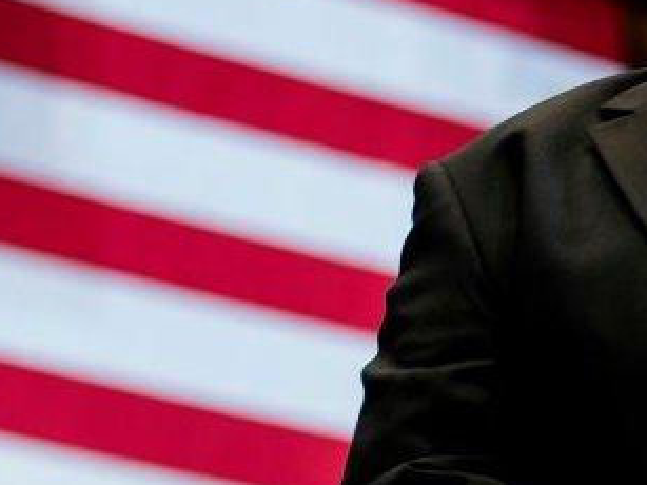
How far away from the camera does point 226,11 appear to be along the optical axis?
8539 millimetres

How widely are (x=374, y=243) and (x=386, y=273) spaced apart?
0.06m

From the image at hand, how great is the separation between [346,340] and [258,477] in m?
0.38

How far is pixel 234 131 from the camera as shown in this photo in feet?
27.6

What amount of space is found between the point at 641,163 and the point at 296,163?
17.2 feet

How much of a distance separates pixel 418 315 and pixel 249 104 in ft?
17.0

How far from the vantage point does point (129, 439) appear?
7974mm

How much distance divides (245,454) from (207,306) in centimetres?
23

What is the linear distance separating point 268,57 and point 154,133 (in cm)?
34

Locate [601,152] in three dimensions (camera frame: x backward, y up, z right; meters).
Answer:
(-3.29, 0.05, 0.17)

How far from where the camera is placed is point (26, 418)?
25.7 ft

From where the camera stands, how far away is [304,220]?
8450 mm

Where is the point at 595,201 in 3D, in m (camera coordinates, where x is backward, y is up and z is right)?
(-3.25, 0.02, 0.16)

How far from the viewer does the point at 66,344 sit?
7.94 m

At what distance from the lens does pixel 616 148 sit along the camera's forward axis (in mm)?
3276

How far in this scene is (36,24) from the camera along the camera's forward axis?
8210 millimetres

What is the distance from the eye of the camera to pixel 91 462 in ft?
25.9

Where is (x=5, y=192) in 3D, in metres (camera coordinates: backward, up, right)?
(-7.98, 0.07, -0.47)
